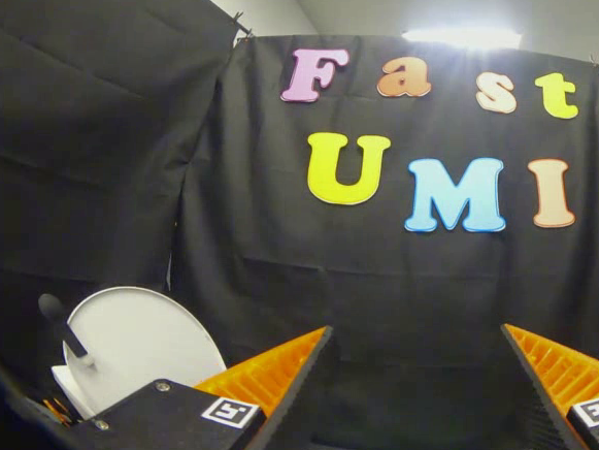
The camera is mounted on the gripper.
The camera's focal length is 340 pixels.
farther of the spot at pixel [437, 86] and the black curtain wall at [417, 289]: the spot at pixel [437, 86]
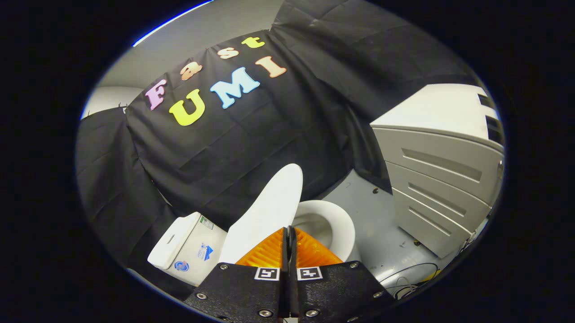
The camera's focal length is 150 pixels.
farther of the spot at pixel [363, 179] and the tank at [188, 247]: the spot at pixel [363, 179]
